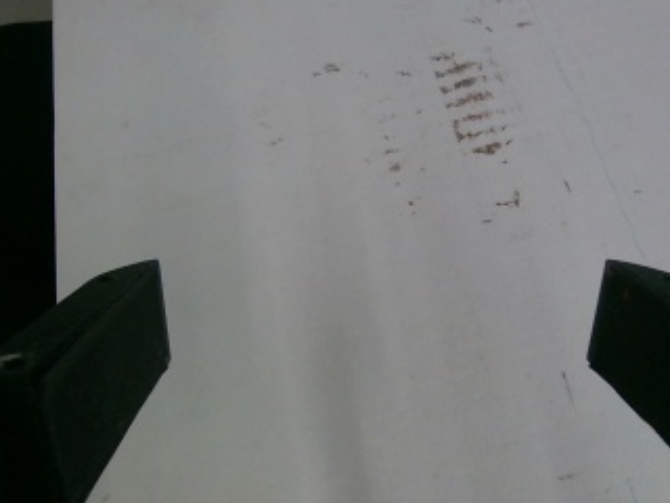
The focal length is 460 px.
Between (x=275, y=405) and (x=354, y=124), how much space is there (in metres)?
0.157

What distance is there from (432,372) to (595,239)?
4.47 inches

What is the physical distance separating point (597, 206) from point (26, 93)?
0.456m

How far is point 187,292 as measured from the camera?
23.0 cm

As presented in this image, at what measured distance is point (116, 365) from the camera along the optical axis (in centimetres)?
7.5

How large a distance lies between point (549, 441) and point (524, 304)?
64 mm

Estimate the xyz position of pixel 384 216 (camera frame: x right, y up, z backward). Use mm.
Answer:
(26, 18, -243)

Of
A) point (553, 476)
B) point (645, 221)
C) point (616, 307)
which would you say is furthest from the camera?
point (645, 221)

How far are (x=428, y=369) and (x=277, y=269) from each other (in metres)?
0.089

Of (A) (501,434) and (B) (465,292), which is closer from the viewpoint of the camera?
(A) (501,434)

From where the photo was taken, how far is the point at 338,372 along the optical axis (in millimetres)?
218

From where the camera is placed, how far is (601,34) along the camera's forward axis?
0.281 meters

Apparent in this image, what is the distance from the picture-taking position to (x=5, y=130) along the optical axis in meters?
0.387

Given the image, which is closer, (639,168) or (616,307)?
(616,307)

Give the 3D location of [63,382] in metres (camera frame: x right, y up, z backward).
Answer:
(-0.036, -0.018, -0.061)

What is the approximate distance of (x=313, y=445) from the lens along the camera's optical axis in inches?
8.18

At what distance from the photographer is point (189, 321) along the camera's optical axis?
22.5 centimetres

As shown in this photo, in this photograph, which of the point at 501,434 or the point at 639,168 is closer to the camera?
the point at 501,434

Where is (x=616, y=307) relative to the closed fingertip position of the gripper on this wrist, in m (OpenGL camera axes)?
(0.046, -0.004, 0.024)

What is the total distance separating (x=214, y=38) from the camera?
27.8cm

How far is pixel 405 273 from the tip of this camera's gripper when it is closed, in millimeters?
124

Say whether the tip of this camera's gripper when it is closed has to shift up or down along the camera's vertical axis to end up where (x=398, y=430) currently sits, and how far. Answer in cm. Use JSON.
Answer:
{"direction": "down", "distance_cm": 7.6}

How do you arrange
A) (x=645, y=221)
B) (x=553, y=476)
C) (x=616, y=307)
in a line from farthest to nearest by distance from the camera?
(x=645, y=221) > (x=553, y=476) > (x=616, y=307)

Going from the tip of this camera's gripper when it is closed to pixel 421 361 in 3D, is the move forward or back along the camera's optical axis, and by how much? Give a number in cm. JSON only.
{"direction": "forward", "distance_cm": 10.7}

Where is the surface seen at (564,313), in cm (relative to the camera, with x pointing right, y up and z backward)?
(11.5, -3.1, -22.7)

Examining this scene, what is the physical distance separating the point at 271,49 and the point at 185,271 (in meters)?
0.145

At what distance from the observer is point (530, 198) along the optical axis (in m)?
0.247
